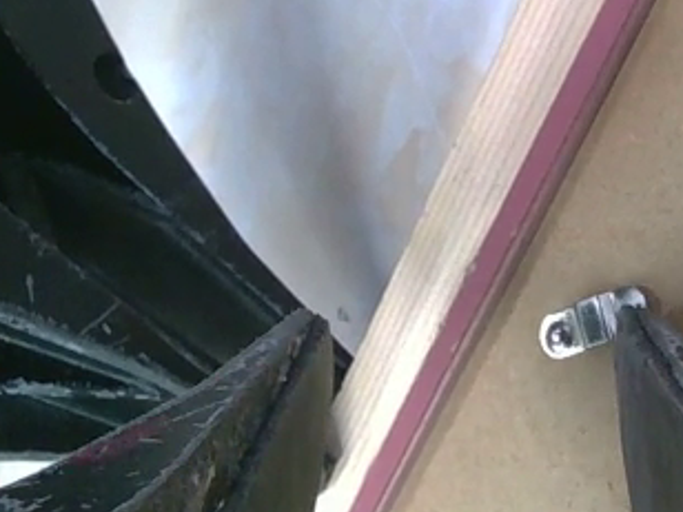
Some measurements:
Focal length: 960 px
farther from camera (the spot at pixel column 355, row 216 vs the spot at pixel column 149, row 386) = The spot at pixel column 355, row 216.
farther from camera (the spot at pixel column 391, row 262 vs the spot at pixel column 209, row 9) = The spot at pixel column 209, row 9.
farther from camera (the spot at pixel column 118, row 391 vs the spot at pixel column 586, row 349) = The spot at pixel column 118, row 391.
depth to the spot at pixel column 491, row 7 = 182 mm.
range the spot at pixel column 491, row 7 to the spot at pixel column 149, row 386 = 94 mm.
